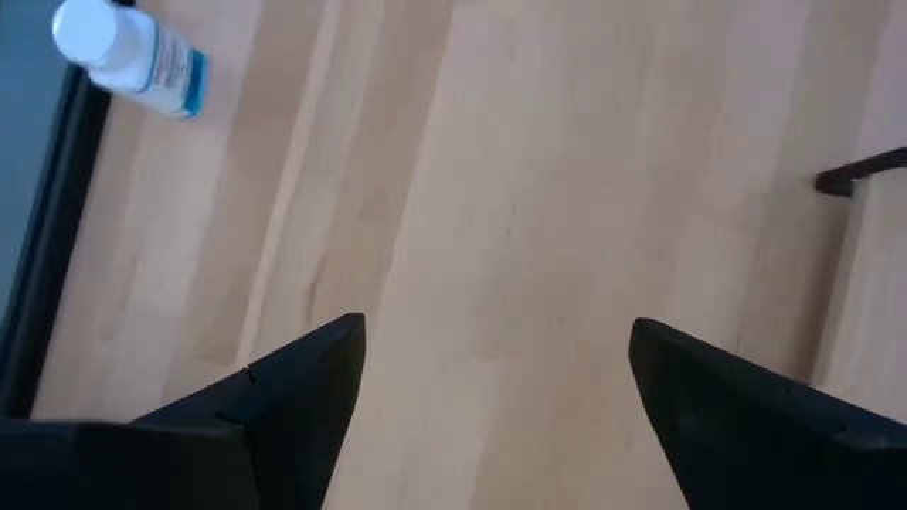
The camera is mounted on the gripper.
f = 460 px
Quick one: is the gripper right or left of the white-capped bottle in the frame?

Right.

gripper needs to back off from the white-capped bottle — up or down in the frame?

Down.

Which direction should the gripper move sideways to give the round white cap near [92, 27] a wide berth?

Right.

